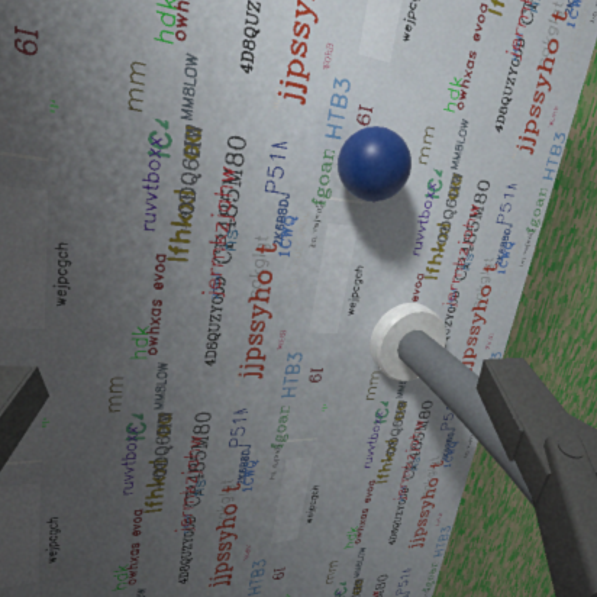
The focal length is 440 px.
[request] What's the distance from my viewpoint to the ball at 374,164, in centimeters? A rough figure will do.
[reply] I'd estimate 36 cm.
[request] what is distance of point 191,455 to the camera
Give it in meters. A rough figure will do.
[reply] It's roughly 0.48 m from the lens.
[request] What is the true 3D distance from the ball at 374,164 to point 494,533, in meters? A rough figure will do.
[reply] Straight line: 2.15 m.
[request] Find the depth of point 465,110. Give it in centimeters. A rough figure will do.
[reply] 44 cm, roughly.
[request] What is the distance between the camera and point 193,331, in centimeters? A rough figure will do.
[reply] Approximately 43 cm.
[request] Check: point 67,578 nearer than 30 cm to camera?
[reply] No.
